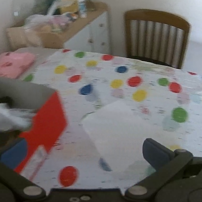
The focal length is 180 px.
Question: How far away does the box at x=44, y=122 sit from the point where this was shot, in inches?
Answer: 13.0 in

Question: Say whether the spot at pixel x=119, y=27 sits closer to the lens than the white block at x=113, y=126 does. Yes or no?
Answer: No

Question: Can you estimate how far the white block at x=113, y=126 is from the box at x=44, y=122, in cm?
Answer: 16.1 cm

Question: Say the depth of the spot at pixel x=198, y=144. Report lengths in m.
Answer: 0.353 m

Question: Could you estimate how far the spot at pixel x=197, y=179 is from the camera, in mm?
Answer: 60 mm

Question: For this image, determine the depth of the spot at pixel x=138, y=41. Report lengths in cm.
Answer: 119.6 cm

